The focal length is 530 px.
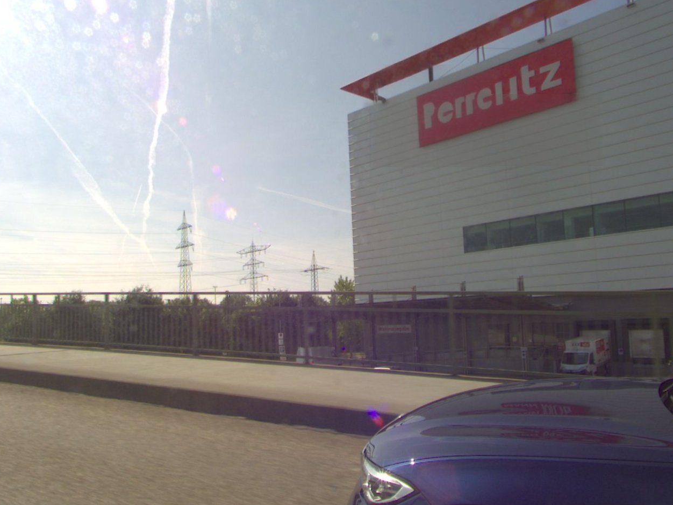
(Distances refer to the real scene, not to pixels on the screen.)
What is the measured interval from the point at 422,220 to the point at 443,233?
2.74 meters

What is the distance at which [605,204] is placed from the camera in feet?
143

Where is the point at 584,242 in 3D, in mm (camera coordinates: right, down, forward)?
(19762, -707, 44267)

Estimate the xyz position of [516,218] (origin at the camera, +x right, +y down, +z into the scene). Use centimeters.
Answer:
(1565, -277, 4796)

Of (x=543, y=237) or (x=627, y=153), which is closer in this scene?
(x=627, y=153)

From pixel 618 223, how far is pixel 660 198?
3062 mm

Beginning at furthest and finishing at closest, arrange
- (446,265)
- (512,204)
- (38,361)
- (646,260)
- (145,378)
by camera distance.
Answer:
1. (446,265)
2. (512,204)
3. (646,260)
4. (38,361)
5. (145,378)

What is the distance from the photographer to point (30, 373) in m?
7.54

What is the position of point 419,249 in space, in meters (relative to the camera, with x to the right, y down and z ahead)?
(8.22, -0.20, 54.07)

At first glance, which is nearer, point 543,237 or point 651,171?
point 651,171

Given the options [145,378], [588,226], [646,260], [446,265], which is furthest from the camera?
[446,265]

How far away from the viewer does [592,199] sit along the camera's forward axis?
44125 millimetres

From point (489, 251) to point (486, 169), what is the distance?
23.9 ft

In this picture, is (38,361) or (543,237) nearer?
(38,361)

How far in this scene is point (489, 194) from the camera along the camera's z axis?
4975 cm

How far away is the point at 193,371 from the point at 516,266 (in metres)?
43.7

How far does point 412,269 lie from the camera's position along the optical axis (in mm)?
54514

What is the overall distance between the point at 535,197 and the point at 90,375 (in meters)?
45.3

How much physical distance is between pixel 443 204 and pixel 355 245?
11250 millimetres

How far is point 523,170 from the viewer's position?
1888 inches

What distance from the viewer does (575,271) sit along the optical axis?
146 feet

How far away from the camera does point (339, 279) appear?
66825 millimetres

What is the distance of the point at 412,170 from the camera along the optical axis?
55337 millimetres
